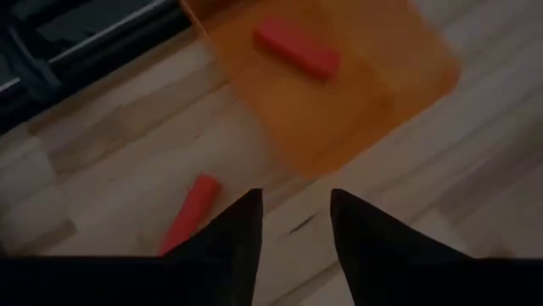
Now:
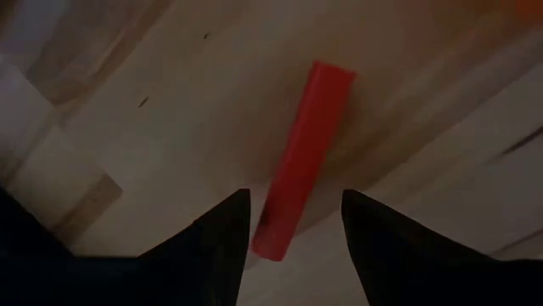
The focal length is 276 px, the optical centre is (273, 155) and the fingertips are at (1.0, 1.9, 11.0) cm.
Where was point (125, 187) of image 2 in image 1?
[79, 228]
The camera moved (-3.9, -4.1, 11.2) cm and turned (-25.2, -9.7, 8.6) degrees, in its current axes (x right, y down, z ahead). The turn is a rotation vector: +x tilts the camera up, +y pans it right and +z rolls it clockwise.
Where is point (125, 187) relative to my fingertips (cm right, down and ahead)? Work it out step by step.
Match in image 1: (79, 228)
Lens distortion: small
With the camera's turn undone = (79, 228) rotated by (25.2, 9.7, -8.6) degrees = (150, 125)
Disparity in y = 125 - 187 = -62 px
Pixels from centre = 125 - 155 = -30 px
Depth = (focal length × move down - pixels from centre × move ahead) / disparity = (276 × (-4.1) - (-30) × 11.2) / (-62) = (-1131.6 - (-336)) / (-62) = -795.6 / (-62) = 12.8 cm
Right of the camera = (x - centre x) × depth / focal length = (125 - 273) × 12.8 / 276 = -6.9 cm
Down from the camera = (y - centre y) × depth / focal length = (187 - 155) × 12.8 / 276 = 1.5 cm
Offset = (right, down, depth) - fingertips = (-6.9, 1.5, 12.8) - (1.0, 1.9, 11.0) = (-7.9, -0.4, 1.8) cm
If I closed now, would that point be between the fingertips? no
